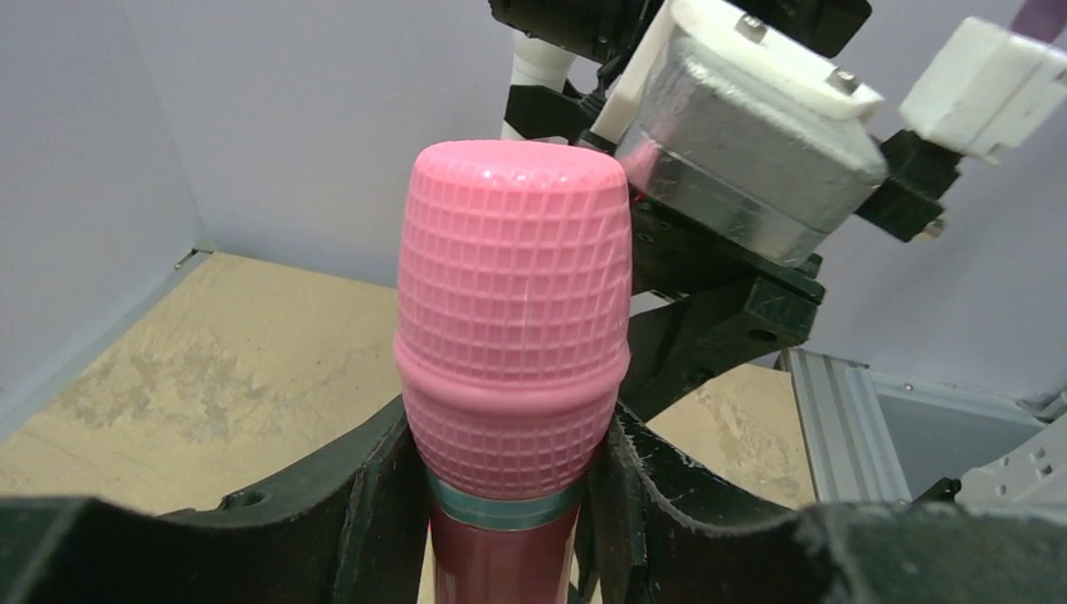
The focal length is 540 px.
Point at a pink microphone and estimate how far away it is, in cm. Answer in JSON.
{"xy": [512, 279], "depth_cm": 8.4}
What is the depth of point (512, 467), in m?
0.100
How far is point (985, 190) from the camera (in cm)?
46.9
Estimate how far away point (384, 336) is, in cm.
58.6
